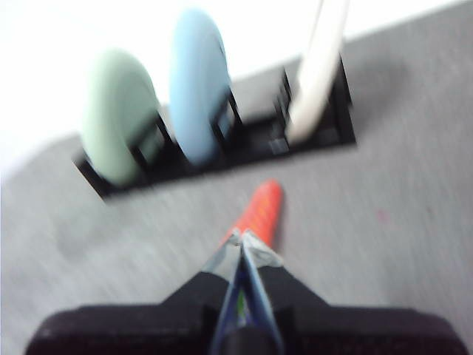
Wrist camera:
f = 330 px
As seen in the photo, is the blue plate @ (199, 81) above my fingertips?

Yes.

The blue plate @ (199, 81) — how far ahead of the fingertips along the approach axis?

29.6 centimeters.

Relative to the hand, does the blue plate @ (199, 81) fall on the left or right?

Left.

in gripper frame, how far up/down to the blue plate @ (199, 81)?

Up: 3.4 centimeters.

